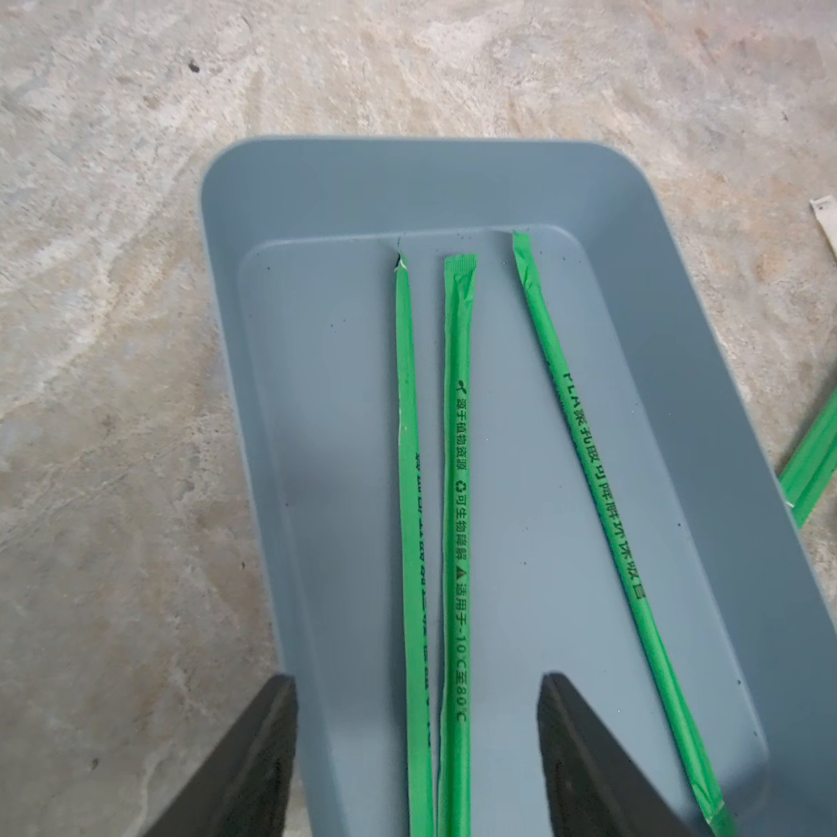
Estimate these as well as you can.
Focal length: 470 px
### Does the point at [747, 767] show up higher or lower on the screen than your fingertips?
Lower

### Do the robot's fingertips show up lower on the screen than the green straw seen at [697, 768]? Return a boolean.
False

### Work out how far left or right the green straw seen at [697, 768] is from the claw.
100 mm right

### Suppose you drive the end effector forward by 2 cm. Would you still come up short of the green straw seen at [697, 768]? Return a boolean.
True

